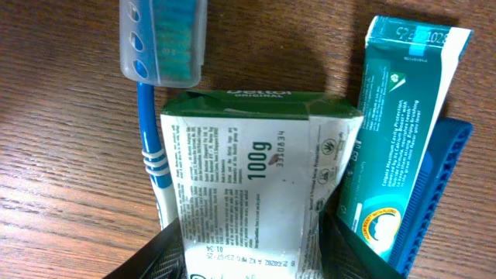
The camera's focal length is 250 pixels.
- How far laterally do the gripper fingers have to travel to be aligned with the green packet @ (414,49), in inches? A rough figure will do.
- 2 in right
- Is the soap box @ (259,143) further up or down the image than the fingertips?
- up
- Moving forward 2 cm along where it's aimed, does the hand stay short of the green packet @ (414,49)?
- no
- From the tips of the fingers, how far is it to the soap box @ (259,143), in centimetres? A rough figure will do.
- around 5 cm
